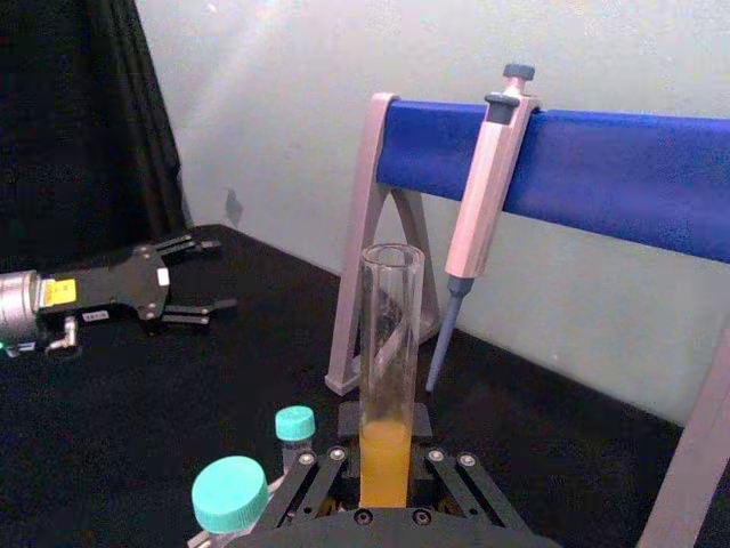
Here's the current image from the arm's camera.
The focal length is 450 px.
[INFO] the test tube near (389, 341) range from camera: 4.7 inches
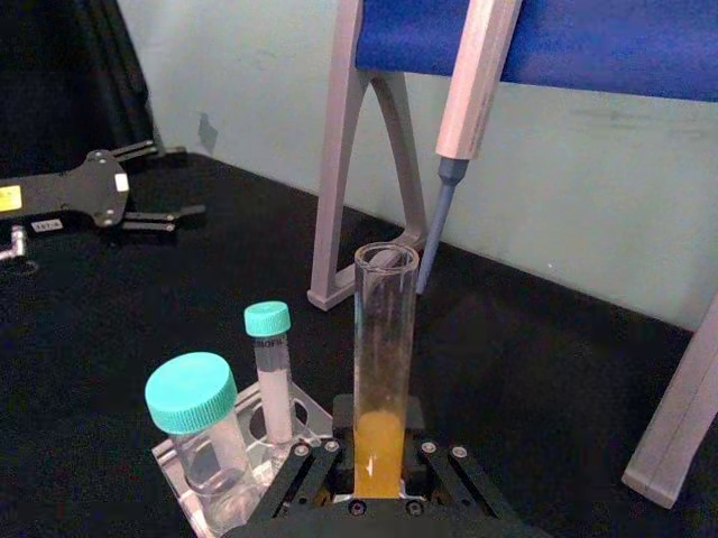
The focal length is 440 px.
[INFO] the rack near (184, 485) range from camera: 8.3 inches
